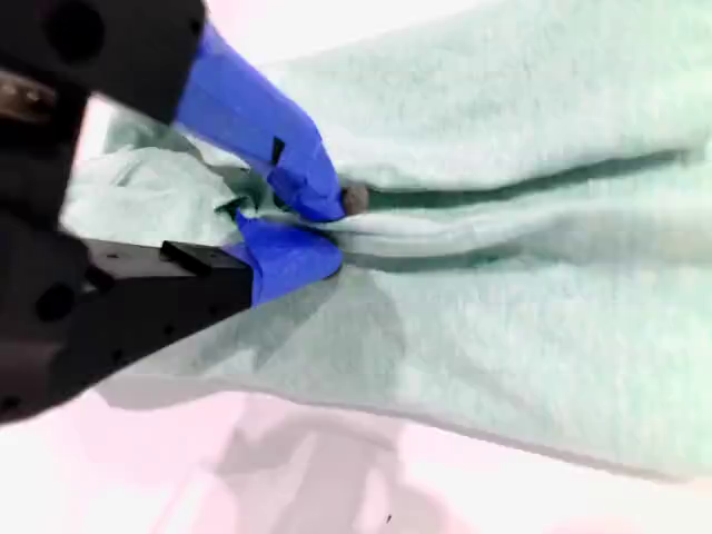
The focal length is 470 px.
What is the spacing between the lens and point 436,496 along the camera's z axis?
0.14 m

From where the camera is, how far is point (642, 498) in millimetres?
116

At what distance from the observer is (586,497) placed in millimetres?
122
